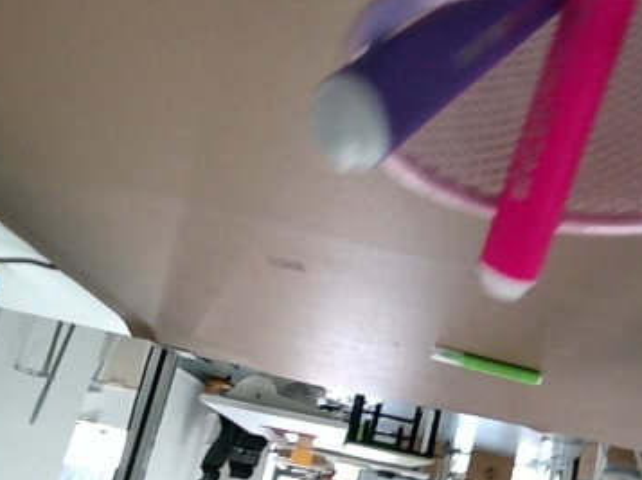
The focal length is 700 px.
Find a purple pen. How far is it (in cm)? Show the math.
Position in the image: (436, 67)
Opposite edges: (407, 28), (461, 93)
Size in pixels = √((461 - 407)² + (93 - 28)²) = 85 px
True size ≈ 1.5 cm
Depth = focal length · true size / size in pixels = 700 · 1.5 / 85 = 12.4 cm
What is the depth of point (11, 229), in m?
0.628
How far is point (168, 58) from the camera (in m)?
0.303
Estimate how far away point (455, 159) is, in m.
0.201
